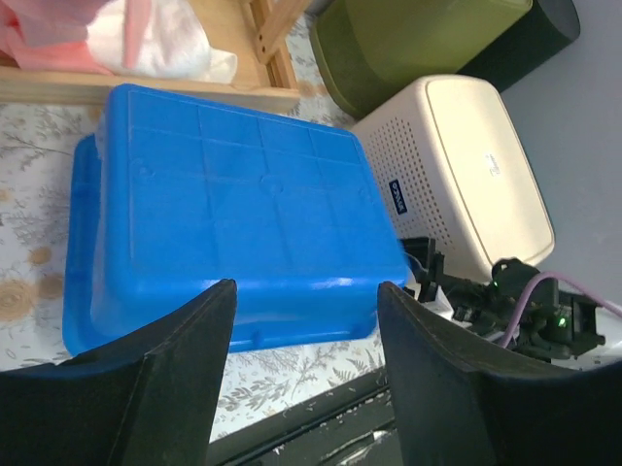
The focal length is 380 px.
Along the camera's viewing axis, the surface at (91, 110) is 50.3 centimeters out.
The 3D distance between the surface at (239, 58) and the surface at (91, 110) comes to 26.2 centimeters.
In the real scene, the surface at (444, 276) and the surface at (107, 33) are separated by 54.5 centimeters, point to point.
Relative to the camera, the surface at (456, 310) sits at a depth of 49.3 centimeters.
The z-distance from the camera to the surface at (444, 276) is 50.3 centimeters.
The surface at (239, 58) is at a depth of 64.7 centimeters.
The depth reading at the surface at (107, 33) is 48.5 centimeters.
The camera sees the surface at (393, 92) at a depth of 71.3 centimeters.
